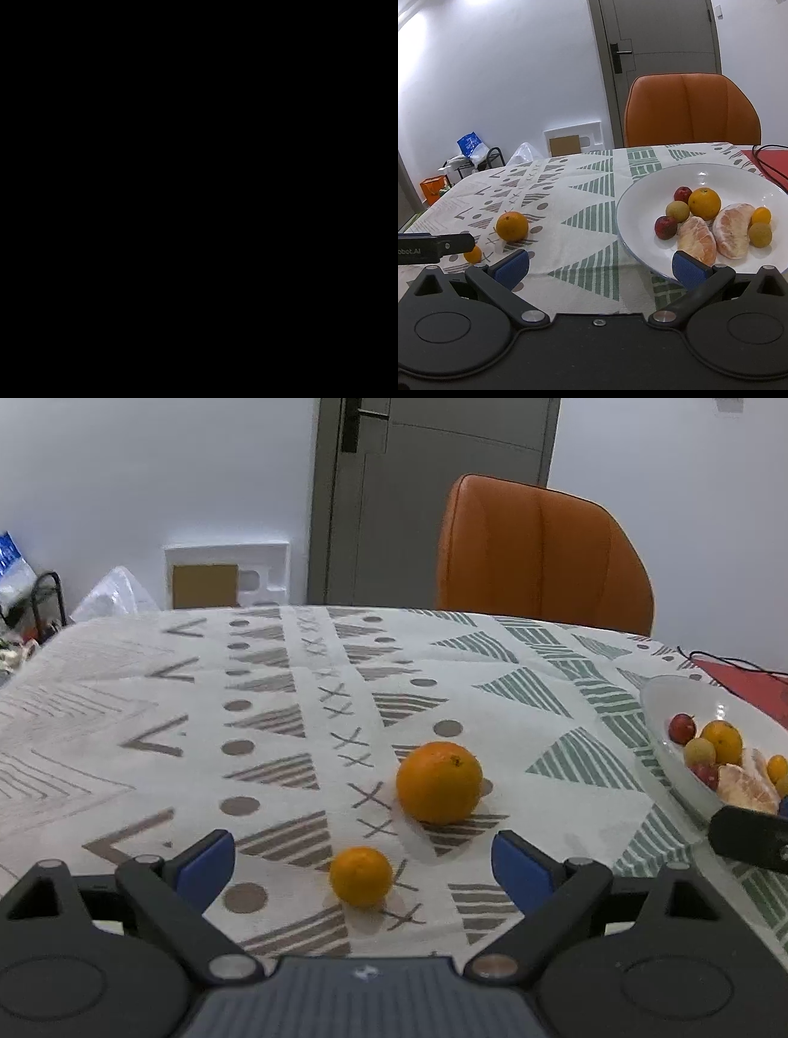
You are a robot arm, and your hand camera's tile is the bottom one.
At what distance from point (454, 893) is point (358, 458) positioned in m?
1.53

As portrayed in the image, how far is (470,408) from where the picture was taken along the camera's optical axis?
1.31 metres

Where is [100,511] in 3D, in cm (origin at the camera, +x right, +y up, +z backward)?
(-103.2, 75.2, -122.2)

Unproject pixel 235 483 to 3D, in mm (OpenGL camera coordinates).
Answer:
(-527, 806, -1313)

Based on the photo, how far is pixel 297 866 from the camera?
178mm

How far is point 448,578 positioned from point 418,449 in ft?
3.49

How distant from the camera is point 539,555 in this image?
0.73 m

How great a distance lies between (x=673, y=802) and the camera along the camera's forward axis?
0.24 m

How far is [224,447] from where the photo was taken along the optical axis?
1.23 meters

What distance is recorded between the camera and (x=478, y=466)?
1.44m

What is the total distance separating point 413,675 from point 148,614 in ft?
0.91

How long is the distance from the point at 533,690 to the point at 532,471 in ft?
5.03

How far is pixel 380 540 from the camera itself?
153.2cm

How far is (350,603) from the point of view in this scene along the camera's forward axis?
5.365 ft

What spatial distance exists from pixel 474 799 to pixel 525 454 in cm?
167.4

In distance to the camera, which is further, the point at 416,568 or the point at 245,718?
the point at 416,568

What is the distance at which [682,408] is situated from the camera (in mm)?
791

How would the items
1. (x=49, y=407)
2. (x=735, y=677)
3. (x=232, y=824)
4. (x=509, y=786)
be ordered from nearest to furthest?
1. (x=232, y=824)
2. (x=509, y=786)
3. (x=735, y=677)
4. (x=49, y=407)

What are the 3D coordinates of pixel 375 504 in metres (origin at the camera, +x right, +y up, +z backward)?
(-0.059, 0.754, -1.455)

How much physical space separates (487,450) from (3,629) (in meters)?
1.91

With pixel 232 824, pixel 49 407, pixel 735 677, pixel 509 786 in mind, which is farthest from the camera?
pixel 49 407

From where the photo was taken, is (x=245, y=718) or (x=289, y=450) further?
(x=289, y=450)
